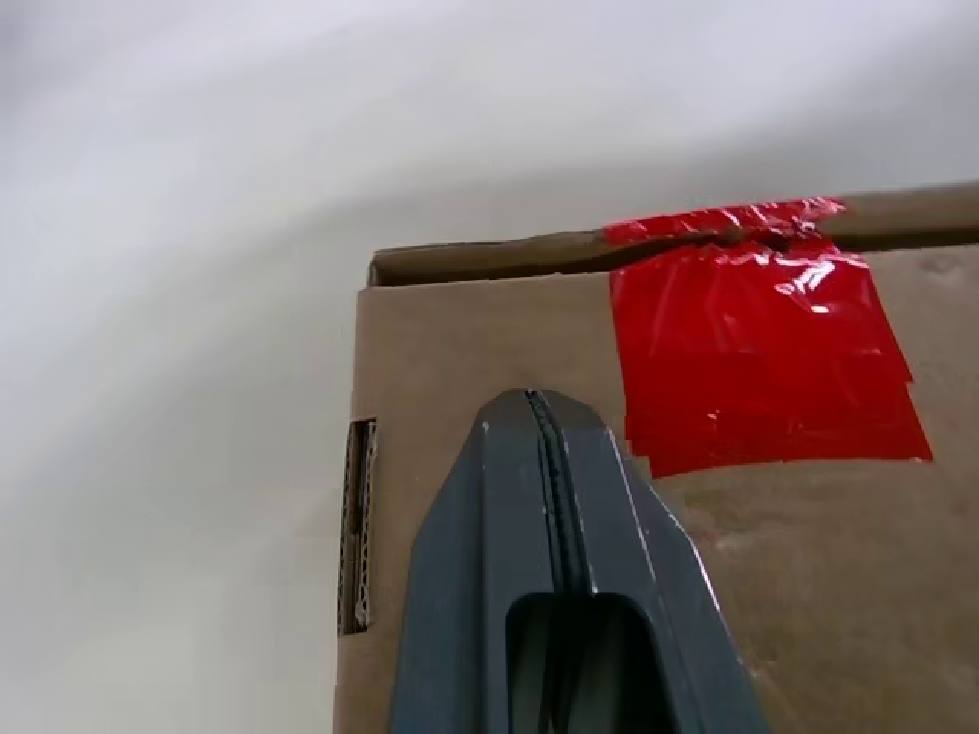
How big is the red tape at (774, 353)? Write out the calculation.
True size ≈ 4.5 cm
Opposite edges: (622, 369), (895, 341)
Size in pixels = sqrt((895 - 622)^2 + (369 - 341)^2) = 274 px
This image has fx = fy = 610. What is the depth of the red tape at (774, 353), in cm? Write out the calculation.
Depth = focal length * true size / size in pixels = 610 * 4.5 / 274 = 10.0 cm
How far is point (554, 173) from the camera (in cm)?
18.8
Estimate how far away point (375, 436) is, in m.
0.10
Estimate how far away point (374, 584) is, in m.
0.09
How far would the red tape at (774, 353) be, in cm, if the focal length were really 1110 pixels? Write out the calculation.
Depth = focal length * true size / size in pixels = 1110 * 4.5 / 274 = 18.2 cm
